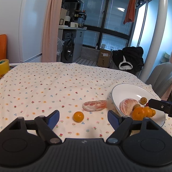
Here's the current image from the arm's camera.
Q1. Of the two, the white plate @ (126,90) and the grey chair @ (163,78), which is closest to the camera? Answer in a sentence.
A1. Between the grey chair @ (163,78) and the white plate @ (126,90), the nearer to the camera turns out to be the white plate.

Q2. Of the two, the small orange @ (78,116) and the yellow tape roll @ (2,67), which is closest to the camera? Answer in a sentence.
A2. Between the yellow tape roll @ (2,67) and the small orange @ (78,116), the nearer to the camera turns out to be the small orange.

Q3. Of the two, pixel (155,93) and pixel (112,118), which is closest to the camera? Answer in a sentence.
A3. Between pixel (112,118) and pixel (155,93), the nearer to the camera turns out to be pixel (112,118).

Q4. Of the two, pixel (94,94) and pixel (102,45), which is closest to the camera? Answer in a sentence.
A4. Between pixel (102,45) and pixel (94,94), the nearer to the camera turns out to be pixel (94,94).

Q5. Of the two, pixel (63,164) and pixel (151,49), which is closest to the camera? Answer in a sentence.
A5. Between pixel (151,49) and pixel (63,164), the nearer to the camera turns out to be pixel (63,164).

Q6. What's the camera depth reading for pixel (97,52)? Answer in a sentence.
A6. From the viewpoint of this photo, pixel (97,52) is 262 cm away.

Q7. How far would I have to move to get from the small orange @ (78,116) to the white plate @ (126,90) in a straight line? Answer in a sentence.
A7. In the real scene, the small orange @ (78,116) and the white plate @ (126,90) are separated by 21 cm, point to point.

